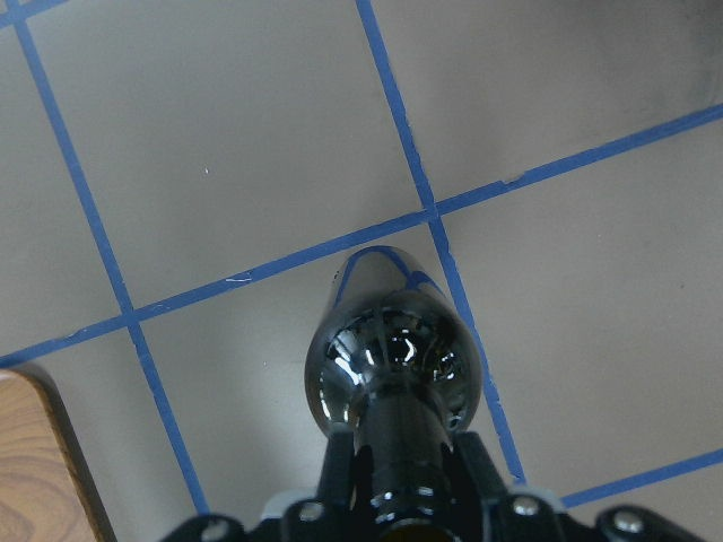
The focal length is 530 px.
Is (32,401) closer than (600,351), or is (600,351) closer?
(600,351)

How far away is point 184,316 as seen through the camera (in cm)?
40.4

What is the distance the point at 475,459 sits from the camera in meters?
0.133

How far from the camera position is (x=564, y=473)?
396 millimetres

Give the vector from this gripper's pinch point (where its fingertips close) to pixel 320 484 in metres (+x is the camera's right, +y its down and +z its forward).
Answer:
(-0.022, -0.007, -0.036)

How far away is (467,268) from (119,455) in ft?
1.018

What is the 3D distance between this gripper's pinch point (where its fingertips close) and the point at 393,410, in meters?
0.015

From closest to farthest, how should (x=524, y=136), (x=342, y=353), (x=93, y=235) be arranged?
(x=342, y=353)
(x=524, y=136)
(x=93, y=235)

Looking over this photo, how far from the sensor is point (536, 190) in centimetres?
37.8

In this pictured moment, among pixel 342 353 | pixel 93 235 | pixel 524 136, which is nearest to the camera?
pixel 342 353

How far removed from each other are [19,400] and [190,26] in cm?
31.9

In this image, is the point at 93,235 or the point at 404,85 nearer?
the point at 404,85

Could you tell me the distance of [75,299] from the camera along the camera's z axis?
40.8cm

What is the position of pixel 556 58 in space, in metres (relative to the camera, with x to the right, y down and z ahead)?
(0.135, -0.150, 0.369)

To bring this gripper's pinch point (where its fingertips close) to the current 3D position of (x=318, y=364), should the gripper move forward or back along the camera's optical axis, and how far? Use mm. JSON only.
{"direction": "forward", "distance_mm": 50}

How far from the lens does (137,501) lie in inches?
16.52

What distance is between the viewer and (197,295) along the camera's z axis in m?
0.401

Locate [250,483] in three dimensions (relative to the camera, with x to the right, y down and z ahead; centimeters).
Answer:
(-8.9, 16.7, 41.2)

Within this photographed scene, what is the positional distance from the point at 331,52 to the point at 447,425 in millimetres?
292

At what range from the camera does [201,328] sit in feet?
1.324

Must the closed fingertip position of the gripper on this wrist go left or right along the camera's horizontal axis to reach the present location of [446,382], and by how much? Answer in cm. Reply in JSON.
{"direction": "right", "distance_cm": 1.9}

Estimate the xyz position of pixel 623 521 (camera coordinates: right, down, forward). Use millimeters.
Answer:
(52, 50, 105)

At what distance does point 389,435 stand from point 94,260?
13.32 inches

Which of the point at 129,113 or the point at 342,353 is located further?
the point at 129,113

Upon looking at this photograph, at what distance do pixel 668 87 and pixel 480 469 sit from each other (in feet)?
1.146

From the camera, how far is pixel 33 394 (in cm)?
41.4

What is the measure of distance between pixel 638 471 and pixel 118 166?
1.487 feet
